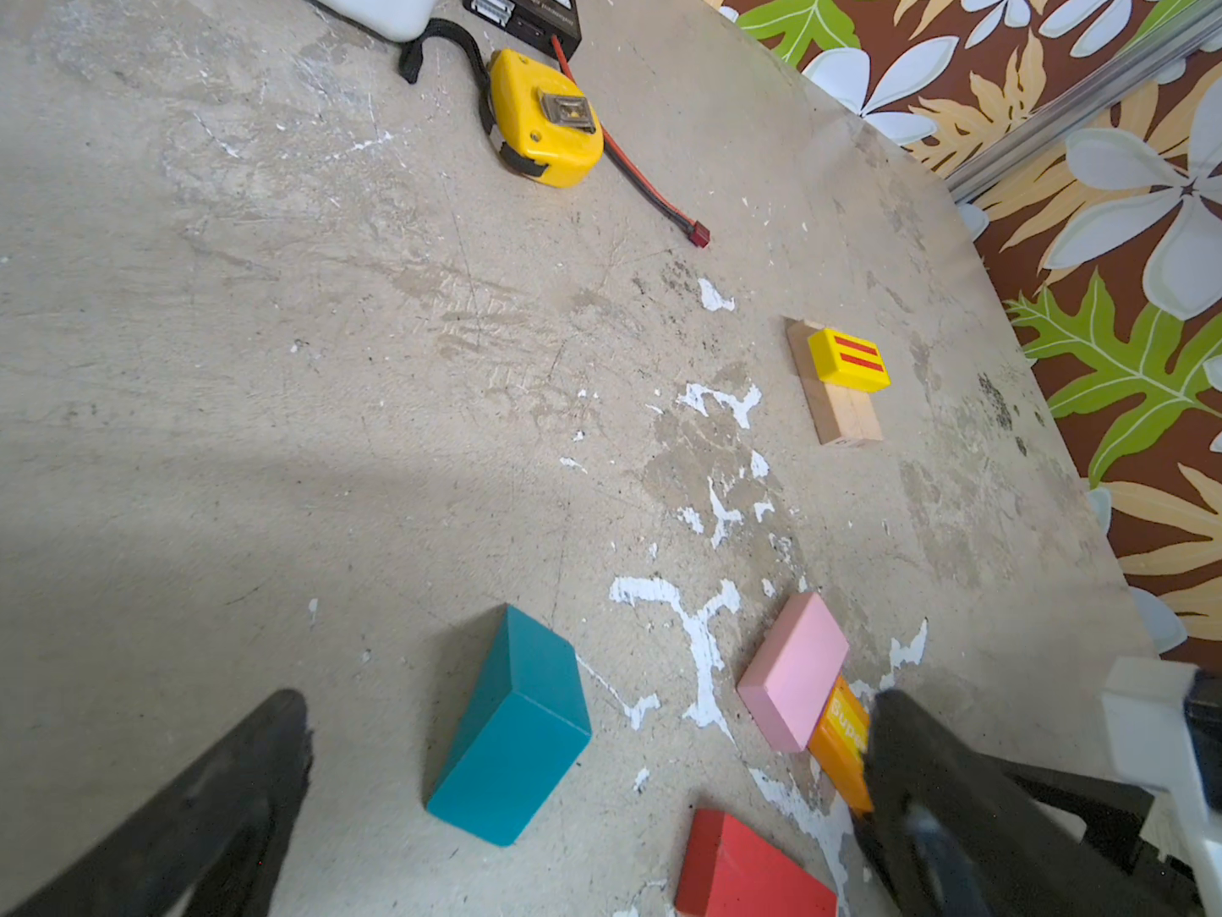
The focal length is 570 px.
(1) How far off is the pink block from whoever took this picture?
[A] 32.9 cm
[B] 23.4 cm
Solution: [B]
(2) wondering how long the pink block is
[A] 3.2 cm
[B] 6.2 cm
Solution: [B]
